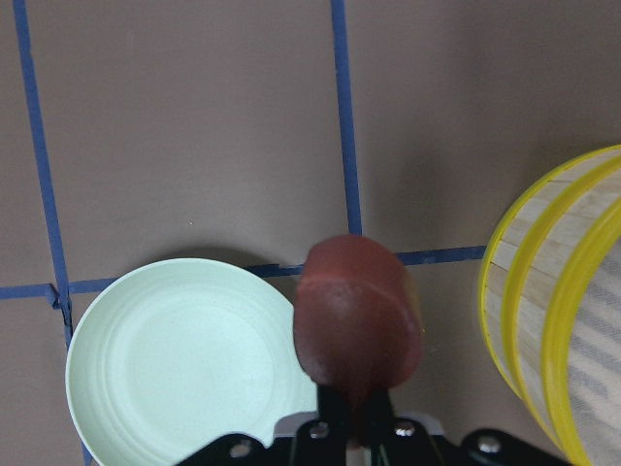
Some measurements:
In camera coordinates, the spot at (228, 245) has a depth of 35.5 centimeters.
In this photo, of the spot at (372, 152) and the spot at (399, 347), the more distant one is the spot at (372, 152).
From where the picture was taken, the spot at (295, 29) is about 33.4 centimeters away.
